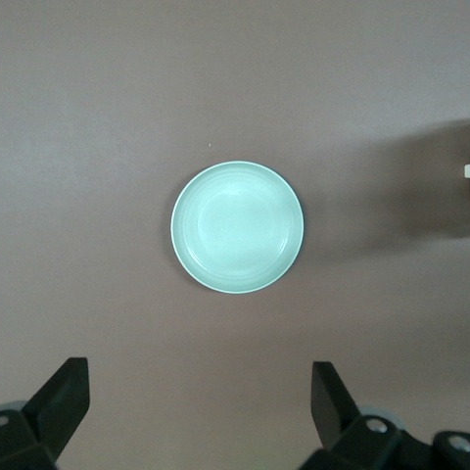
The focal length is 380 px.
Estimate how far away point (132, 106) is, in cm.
51.8
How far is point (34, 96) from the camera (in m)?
0.516
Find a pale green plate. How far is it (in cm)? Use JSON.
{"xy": [237, 220], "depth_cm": 54.6}
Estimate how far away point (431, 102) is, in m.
0.520
